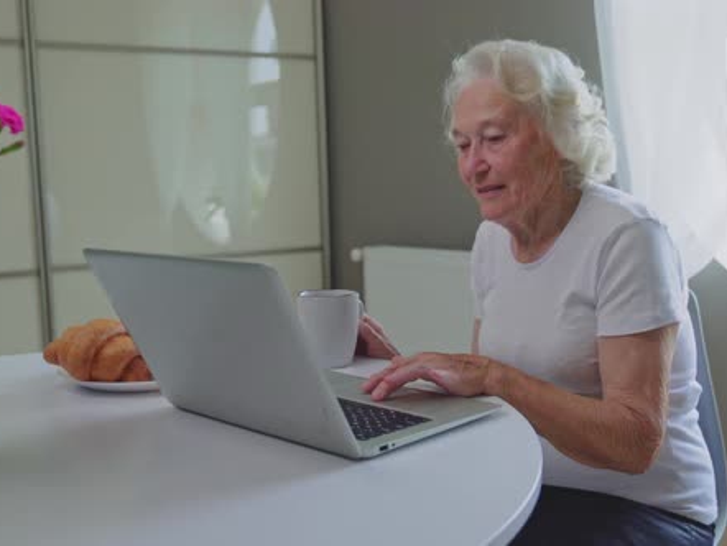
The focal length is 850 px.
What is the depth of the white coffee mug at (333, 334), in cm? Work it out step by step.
Opposite edges: (329, 289), (329, 367)
Actual size ≈ 11.6 cm
Apparent size = 367 - 289 = 78 px
Distance = focal length · actual size / apparent size = 850 · 11.6 / 78 = 126.4 cm
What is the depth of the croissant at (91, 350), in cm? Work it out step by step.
Opposite edges: (43, 356), (141, 354)
Actual size ≈ 13.2 cm
Apparent size = √((141 - 43)² + (356 - 354)²) = 98 px
Distance = focal length · actual size / apparent size = 850 · 13.2 / 98 = 114.5 cm
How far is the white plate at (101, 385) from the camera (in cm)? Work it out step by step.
Opposite edges: (61, 374), (159, 387)
Actual size ≈ 13.2 cm
Apparent size = √((159 - 61)² + (387 - 374)²) = 99 px
Distance = focal length · actual size / apparent size = 850 · 13.2 / 99 = 113.3 cm
